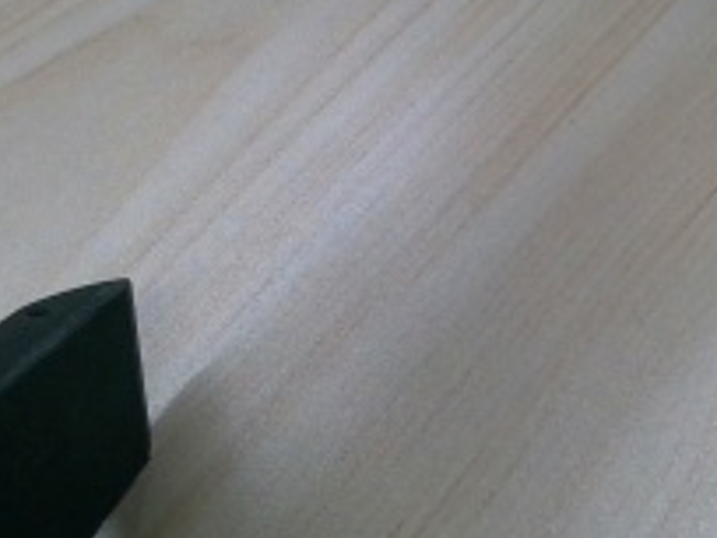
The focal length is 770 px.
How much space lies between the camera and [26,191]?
122 millimetres

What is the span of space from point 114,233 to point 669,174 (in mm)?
84

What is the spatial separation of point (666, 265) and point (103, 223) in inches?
3.26

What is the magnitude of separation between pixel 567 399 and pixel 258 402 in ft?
0.134

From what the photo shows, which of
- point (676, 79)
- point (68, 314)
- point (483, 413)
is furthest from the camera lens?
point (676, 79)

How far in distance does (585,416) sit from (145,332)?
0.061m

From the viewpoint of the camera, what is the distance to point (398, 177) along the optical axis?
117mm

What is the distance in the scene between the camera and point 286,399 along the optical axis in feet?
0.339

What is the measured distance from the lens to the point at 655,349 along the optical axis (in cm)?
10.1

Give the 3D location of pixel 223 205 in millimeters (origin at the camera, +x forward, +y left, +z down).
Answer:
(118, 20, -10)

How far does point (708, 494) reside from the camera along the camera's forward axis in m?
0.092

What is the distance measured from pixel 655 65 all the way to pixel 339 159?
5.5 cm

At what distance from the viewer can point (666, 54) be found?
0.401 ft

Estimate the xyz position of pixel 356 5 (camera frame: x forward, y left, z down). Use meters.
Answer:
(0.133, 0.000, -0.046)

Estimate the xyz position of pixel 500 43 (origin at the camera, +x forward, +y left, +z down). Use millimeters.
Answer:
(126, -24, -38)

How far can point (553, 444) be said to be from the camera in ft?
0.317

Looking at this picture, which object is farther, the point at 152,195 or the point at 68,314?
the point at 152,195

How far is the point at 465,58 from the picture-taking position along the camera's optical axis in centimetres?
12.6

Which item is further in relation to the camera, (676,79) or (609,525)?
(676,79)

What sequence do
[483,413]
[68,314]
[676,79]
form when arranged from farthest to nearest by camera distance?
[676,79] → [483,413] → [68,314]

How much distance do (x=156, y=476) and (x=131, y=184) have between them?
4.5 centimetres

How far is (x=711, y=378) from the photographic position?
0.322ft
